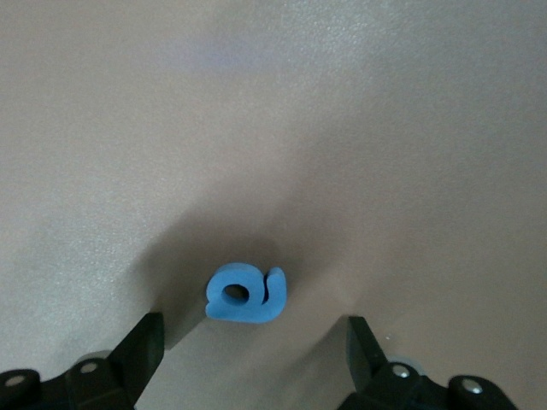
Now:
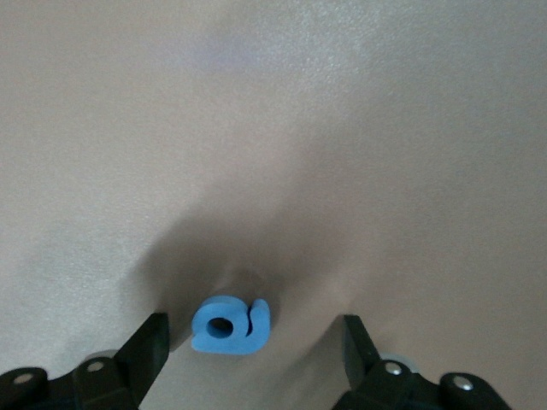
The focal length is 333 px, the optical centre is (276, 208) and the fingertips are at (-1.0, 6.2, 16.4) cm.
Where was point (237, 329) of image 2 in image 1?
[253, 296]
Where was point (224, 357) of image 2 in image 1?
[238, 326]
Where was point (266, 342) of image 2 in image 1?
[281, 313]
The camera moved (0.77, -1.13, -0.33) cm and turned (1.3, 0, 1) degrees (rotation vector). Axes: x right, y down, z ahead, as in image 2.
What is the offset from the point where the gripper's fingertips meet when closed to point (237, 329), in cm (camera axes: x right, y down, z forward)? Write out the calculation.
In image 1: (253, 296)
Lens distortion: small
Without the rotation = (253, 296) rotated by (-1.3, 0, -1) degrees = (254, 305)
Disparity in y = 305 − 329 = -24 px
Pixels from centre = 305 − 208 = 97 px
Depth = (focal length × move down − pixels from centre × move ahead) / disparity = (333 × (-1.13) − 97 × (-0.33)) / (-24) = (-376.29 − (-32.01)) / (-24) = -344.28 / (-24) = 14.3 cm
Right of the camera = (x − centre x) × depth / focal length = (237 − 276) × 14.3 / 333 = -1.7 cm
Down from the camera = (y − centre y) × depth / focal length = (329 − 208) × 14.3 / 333 = 5.2 cm
Offset = (right, down, depth) − fingertips = (-1.7, 5.2, 14.3) − (-1.0, 6.2, 16.4) = (-0.7, -1.0, -2.1) cm
Is that point where the fingertips would close? maybe
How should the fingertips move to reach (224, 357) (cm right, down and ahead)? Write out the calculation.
In image 1: (238, 326)
Lens distortion: small
Without the rotation = (238, 326) rotated by (-1.3, 0, -1) degrees = (240, 335)
Disparity in y = 335 − 357 = -22 px
Pixels from centre = 335 − 208 = 127 px
Depth = (focal length × move down − pixels from centre × move ahead) / disparity = (333 × (-1.13) − 127 × (-0.33)) / (-22) = (-376.29 − (-41.91)) / (-22) = -334.38 / (-22) = 15.2 cm
Right of the camera = (x − centre x) × depth / focal length = (224 − 276) × 15.2 / 333 = -2.4 cm
Down from the camera = (y − centre y) × depth / focal length = (357 − 208) × 15.2 / 333 = 6.8 cm
Offset = (right, down, depth) − fingertips = (-2.4, 6.8, 15.2) − (-1.0, 6.2, 16.4) = (-1.4, 0.6, -1.2) cm
Is that point where the fingertips would close? yes
